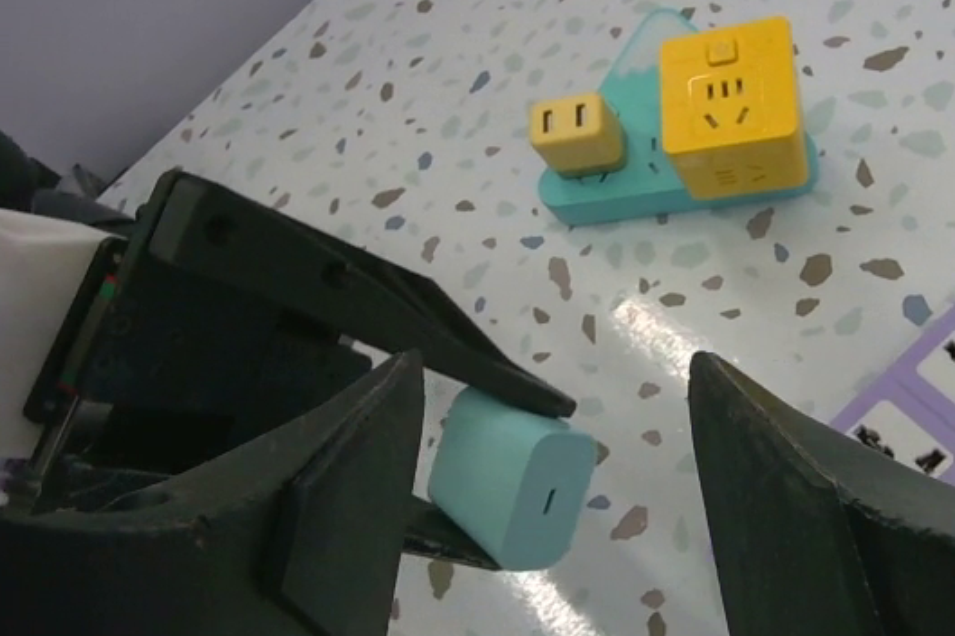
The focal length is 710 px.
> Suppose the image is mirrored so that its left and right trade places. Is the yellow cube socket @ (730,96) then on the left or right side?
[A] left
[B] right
A
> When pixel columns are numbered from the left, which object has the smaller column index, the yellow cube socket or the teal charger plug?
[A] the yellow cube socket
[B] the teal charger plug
B
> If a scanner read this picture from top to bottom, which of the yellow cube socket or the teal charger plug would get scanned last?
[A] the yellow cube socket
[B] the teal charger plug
B
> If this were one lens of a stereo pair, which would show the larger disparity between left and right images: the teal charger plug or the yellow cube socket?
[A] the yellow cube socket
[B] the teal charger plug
B
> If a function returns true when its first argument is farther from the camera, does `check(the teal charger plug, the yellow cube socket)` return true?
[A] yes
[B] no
B
